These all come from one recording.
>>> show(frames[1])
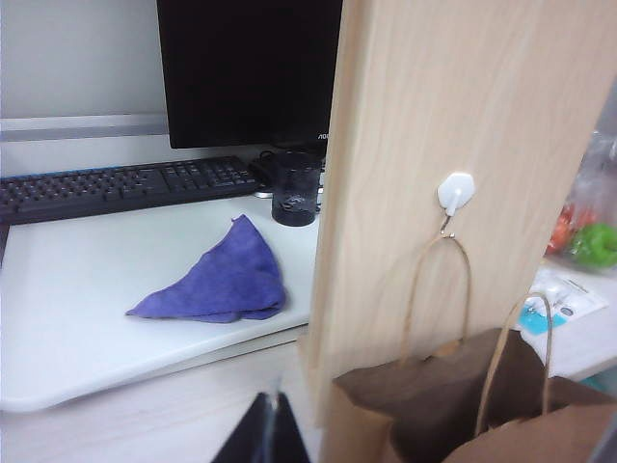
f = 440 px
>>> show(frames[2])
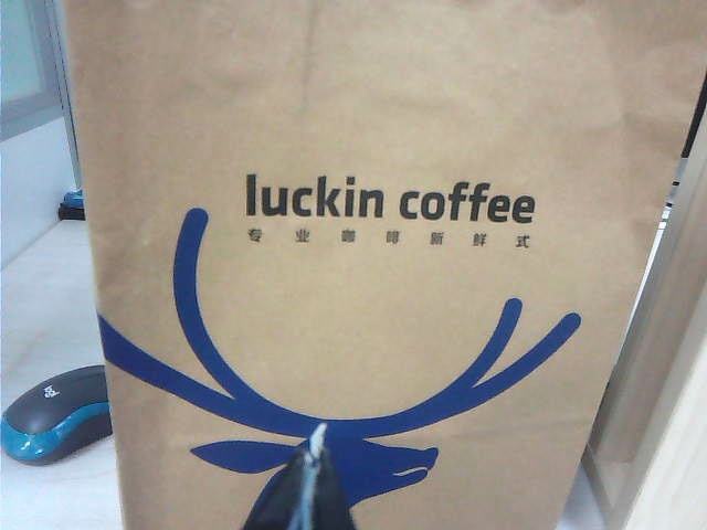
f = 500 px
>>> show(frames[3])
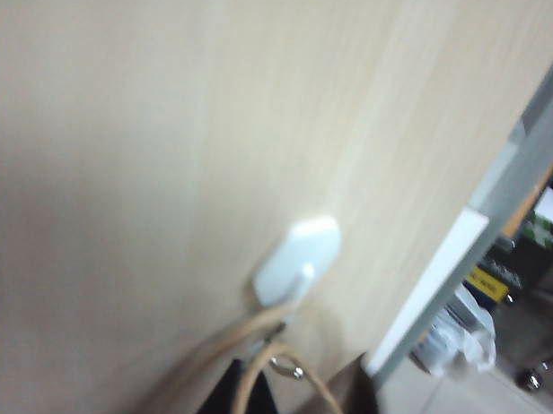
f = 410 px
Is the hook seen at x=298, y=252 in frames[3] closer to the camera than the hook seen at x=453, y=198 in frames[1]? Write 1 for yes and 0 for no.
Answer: 1
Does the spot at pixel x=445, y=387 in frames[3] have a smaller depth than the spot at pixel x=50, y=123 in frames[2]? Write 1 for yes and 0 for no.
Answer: 0
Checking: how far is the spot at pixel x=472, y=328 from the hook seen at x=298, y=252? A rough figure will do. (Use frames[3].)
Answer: ~139 centimetres
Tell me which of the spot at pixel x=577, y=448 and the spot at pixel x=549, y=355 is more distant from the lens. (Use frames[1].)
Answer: the spot at pixel x=549, y=355
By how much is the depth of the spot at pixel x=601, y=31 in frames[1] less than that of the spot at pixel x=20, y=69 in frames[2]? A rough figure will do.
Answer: 27 centimetres
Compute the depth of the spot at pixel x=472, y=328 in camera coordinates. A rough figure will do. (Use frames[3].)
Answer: ~129 centimetres
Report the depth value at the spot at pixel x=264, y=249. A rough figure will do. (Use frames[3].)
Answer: ~10 centimetres
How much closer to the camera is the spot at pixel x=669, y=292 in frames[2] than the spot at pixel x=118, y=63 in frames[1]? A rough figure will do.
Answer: 46 centimetres
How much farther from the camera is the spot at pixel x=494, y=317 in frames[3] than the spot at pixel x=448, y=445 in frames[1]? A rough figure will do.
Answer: 112 centimetres
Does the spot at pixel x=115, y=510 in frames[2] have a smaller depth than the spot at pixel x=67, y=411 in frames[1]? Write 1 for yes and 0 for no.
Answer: 1
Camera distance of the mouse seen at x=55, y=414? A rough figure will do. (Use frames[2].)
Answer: ~32 centimetres
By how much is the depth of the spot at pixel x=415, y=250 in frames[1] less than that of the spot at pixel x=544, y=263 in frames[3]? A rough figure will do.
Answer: 85 centimetres
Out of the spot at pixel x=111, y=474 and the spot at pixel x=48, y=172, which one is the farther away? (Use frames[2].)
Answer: the spot at pixel x=48, y=172
